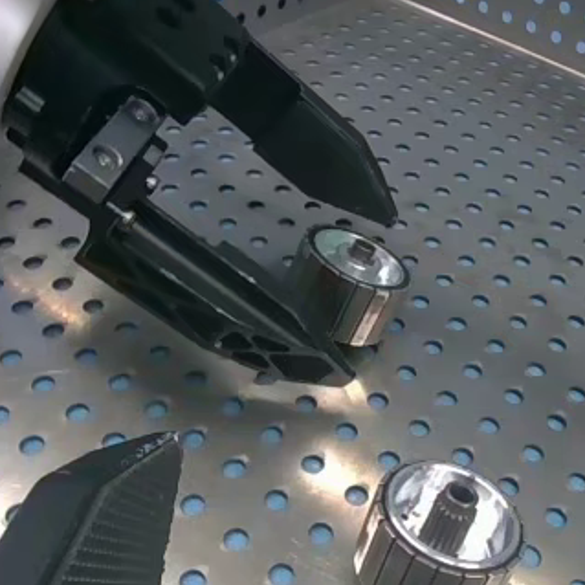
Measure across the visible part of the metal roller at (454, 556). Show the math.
Actual size ≈ 3.4 cm
Edge pixels: (370, 513), (504, 581)
Size in the image = √((504 - 370)² + (581 - 513)²) = 150 px
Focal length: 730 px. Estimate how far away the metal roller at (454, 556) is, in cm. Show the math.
Distance from the camera = focal length · actual size / size in the image = 730 · 3.4 / 150 = 16.5 cm
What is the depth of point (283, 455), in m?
0.207
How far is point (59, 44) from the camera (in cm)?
17.3
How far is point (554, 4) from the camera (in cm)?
39.9
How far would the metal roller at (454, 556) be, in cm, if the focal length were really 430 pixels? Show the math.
Distance from the camera = focal length · actual size / size in the image = 430 · 3.4 / 150 = 9.7 cm
